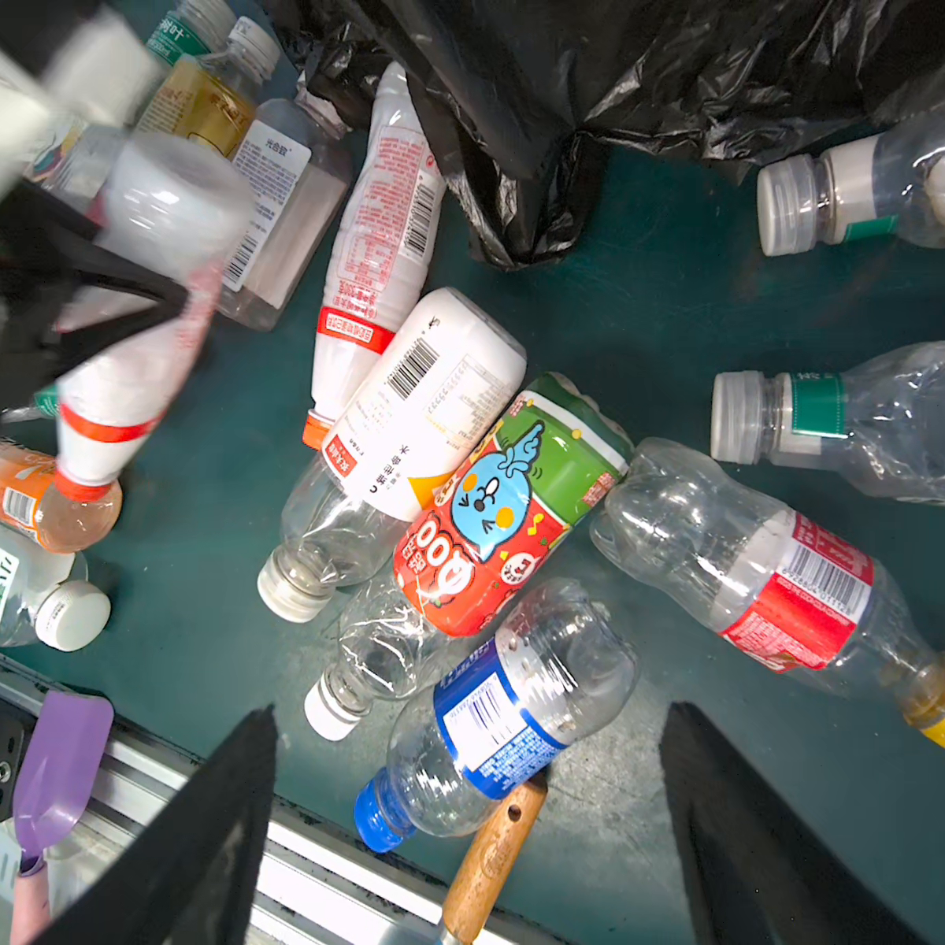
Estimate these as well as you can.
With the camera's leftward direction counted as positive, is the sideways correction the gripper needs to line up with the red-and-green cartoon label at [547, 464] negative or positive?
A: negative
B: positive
A
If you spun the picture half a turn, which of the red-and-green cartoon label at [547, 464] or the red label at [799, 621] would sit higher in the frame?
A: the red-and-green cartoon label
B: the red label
B
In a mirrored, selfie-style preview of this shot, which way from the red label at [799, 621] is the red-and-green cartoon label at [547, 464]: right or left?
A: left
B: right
B
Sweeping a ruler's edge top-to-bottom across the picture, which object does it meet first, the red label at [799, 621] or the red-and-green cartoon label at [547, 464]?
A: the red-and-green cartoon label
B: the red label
A
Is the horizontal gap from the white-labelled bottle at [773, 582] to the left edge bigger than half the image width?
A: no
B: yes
B
